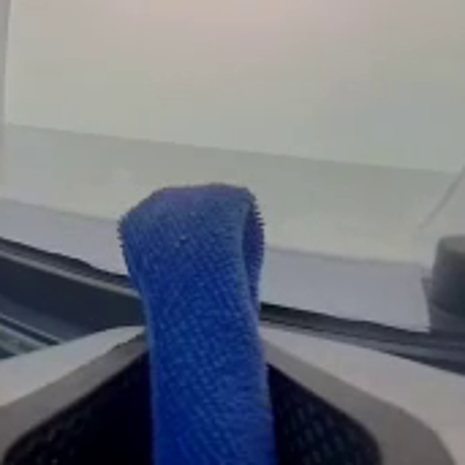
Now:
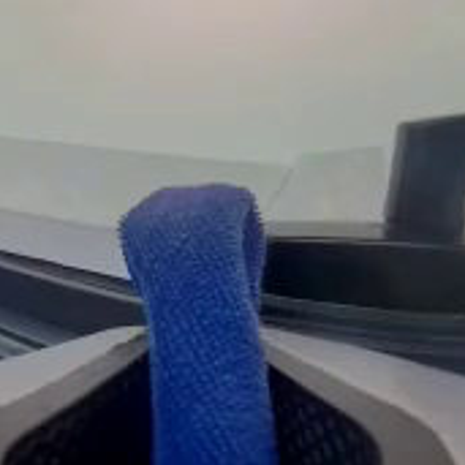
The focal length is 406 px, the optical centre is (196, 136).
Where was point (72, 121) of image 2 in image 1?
[182, 120]
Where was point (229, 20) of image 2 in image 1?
[382, 8]
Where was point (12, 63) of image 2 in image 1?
[101, 54]
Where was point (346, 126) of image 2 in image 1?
out of view
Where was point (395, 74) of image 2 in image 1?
out of view
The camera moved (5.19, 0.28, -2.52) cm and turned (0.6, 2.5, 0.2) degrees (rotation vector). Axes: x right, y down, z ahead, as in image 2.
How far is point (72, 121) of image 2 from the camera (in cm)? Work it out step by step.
In image 1: (182, 120)
Lens distortion: small
Corrected for the turn = (182, 120) rotated by (-0.6, -2.5, -0.2) degrees = (164, 124)
Disparity in x = 164 − 72 = 92 px
Pixels from centre = 164 − 196 = -32 px
Depth = (focal length × move right − pixels from centre × move ahead) / disparity = (406 × 5.19 − (-32) × (-2.52)) / 92 = (2107.14 − 80.64) / 92 = 2026.5 / 92 = 22.0 cm
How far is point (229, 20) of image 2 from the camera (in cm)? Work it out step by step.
In image 1: (382, 8)
Lens distortion: too large to triangulate
Estimated depth ≈ 17.8 cm
